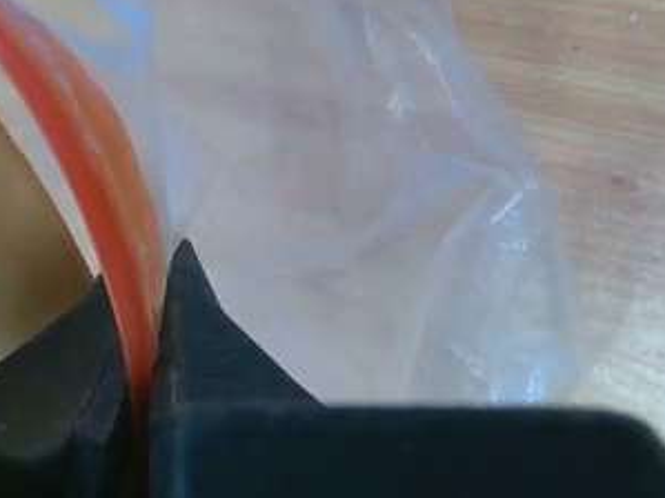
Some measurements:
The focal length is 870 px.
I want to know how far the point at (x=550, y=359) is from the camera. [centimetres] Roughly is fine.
about 33 cm
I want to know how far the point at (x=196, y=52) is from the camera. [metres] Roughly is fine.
about 0.31 m
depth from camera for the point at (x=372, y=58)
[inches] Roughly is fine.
about 13 in
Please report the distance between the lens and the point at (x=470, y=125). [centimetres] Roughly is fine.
about 32 cm
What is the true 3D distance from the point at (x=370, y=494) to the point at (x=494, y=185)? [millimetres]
about 297 mm
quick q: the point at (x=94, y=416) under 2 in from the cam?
nope
